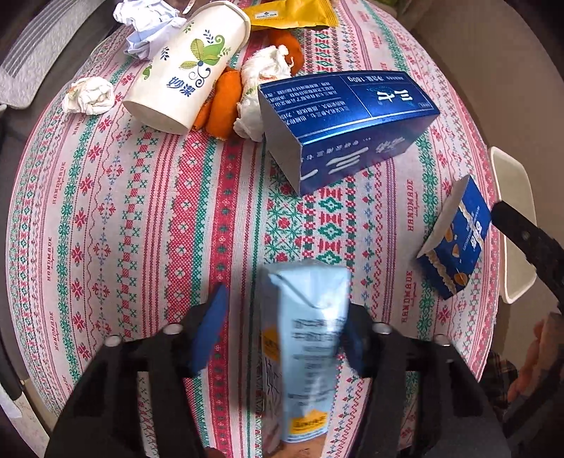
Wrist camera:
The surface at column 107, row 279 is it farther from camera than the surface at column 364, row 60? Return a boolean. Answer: false
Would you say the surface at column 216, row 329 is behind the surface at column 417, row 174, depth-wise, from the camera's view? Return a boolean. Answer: false
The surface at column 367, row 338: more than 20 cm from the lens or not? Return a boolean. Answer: false
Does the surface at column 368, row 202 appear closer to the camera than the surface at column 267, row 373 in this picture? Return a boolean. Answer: false
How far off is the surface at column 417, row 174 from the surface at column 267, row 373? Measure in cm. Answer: approximately 17.5 cm
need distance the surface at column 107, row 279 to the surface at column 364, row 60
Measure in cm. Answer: approximately 30.1 cm
